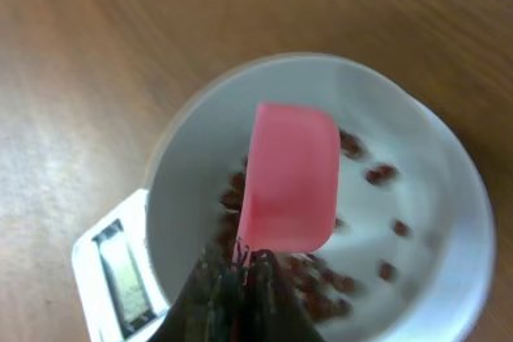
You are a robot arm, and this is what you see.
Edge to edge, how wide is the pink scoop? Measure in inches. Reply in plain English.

Maybe 1.0 inches.

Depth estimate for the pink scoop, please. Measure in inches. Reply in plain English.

Its depth is about 4.2 inches.

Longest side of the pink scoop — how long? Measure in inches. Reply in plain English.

1.5 inches or so.

